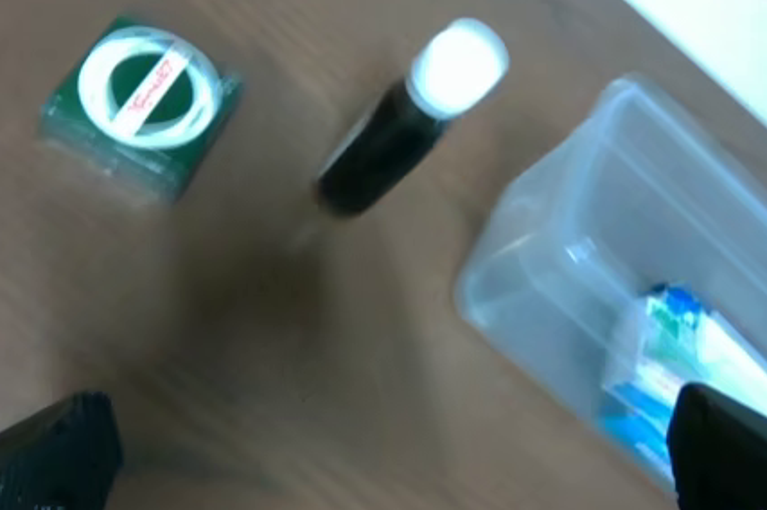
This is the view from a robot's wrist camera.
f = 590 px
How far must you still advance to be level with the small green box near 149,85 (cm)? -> 18.6 cm
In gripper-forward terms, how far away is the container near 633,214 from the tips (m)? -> 0.253 m
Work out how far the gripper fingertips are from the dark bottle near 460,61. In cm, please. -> 16.9 cm
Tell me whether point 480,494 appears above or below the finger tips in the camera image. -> below
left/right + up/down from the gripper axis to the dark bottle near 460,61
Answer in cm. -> 3.2 cm right; 2.4 cm up
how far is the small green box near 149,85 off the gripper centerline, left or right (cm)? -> 10.2 cm left
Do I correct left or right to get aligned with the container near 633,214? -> right
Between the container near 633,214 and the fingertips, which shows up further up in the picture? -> the container near 633,214
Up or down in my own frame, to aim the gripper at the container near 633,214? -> down
